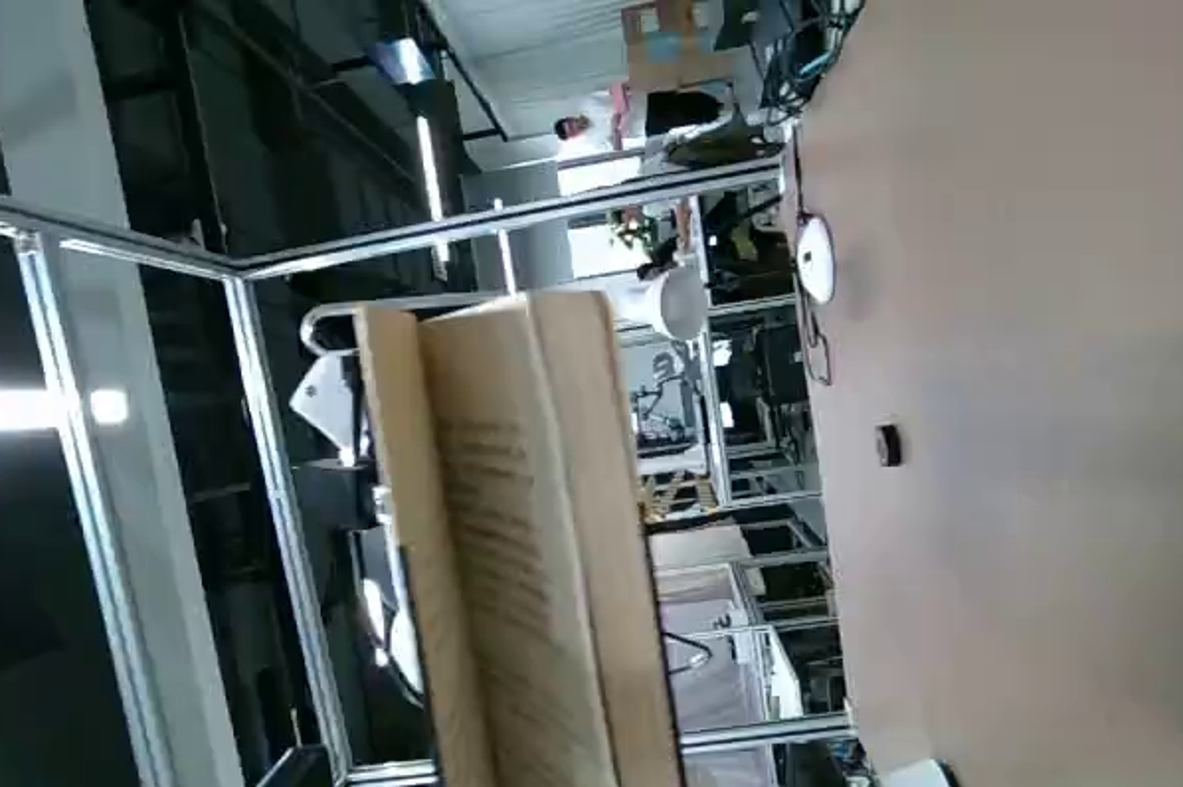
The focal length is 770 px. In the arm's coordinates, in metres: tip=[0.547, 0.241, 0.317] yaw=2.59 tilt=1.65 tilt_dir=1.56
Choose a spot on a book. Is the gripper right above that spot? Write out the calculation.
Book: pixel (529, 633)
Spot straight below the gripper: right of the picture
Error right in the picture ~ 0.003 m
Error up in the picture ~ -0.033 m
Picture right, in the arm's axes = (cos(yaw), sin(yaw)) = (cos(2.59), sin(2.59)) = (-0.852, 0.524)
Picture up, in the arm's axes = (-sin(yaw), cos(yaw)) = (-0.524, -0.852)
Move = error right * picture right + error up * picture up = 0.003 * (-0.852, 0.524) + (-0.033) * (-0.524, -0.852) = (0.015, 0.030) m
Target = tip + move = (0.547, 0.241) + (0.015, 0.030) = (0.562, 0.271) m
Distance to move = sqrt(0.015**2 + 0.030**2) = 0.034 m
Lined up (within 0.02 m)? 0.034 >= 0.02, so no
